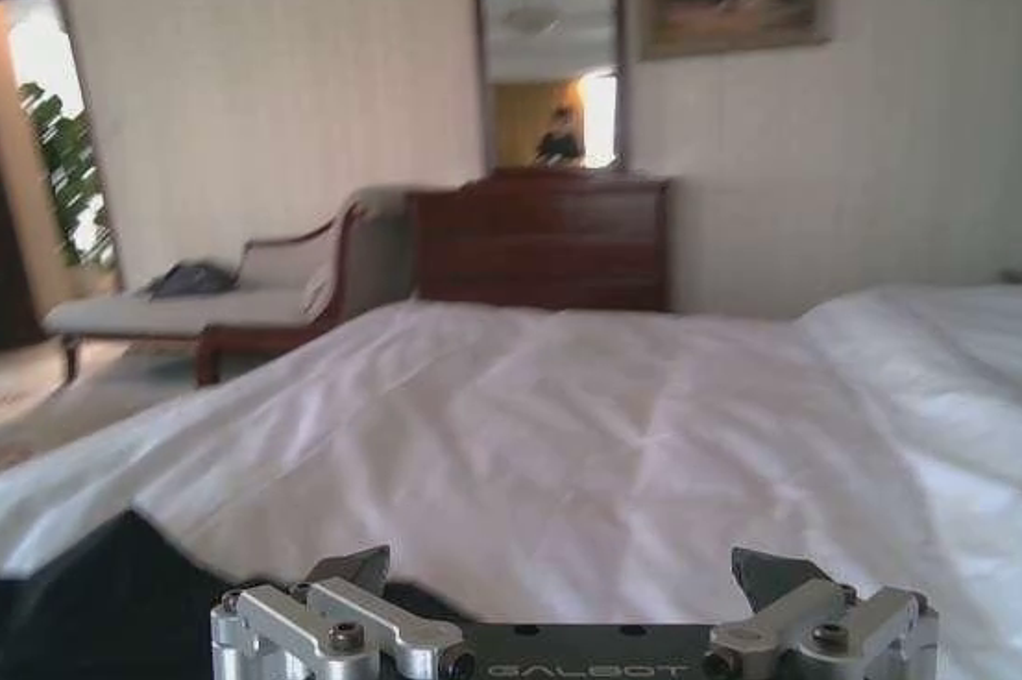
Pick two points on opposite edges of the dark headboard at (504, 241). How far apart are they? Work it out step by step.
Actual size ≈ 108.9 cm
Endpoints: (416, 241), (666, 241)
Apparent size = 666 - 416 = 250 px
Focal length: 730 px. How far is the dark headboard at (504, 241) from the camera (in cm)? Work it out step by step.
Distance = focal length · actual size / apparent size = 730 · 108.9 / 250 = 318.0 cm
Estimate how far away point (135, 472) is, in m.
0.822
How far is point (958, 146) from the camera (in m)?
2.964
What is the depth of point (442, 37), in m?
3.393
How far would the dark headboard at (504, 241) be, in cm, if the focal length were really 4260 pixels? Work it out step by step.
Distance = focal length · actual size / apparent size = 4260 · 108.9 / 250 = 1855.7 cm
